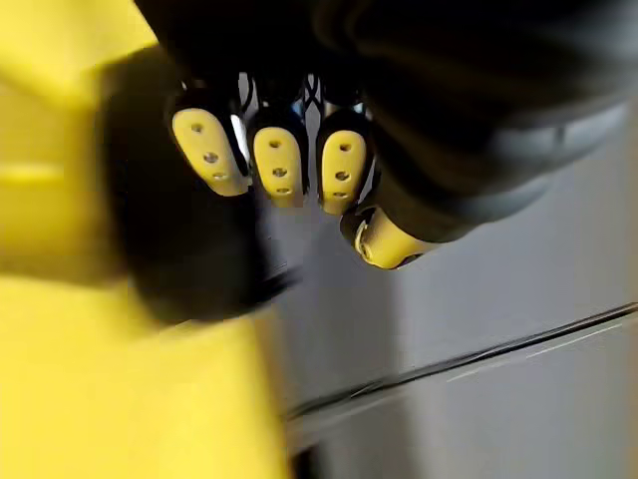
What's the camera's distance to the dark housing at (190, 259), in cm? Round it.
18
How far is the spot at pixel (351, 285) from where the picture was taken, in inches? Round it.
28
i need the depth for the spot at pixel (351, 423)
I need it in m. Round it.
0.74
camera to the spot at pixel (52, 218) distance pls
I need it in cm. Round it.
11
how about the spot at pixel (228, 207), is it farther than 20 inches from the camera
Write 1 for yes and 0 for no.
0
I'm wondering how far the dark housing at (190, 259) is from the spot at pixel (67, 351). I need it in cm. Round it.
9
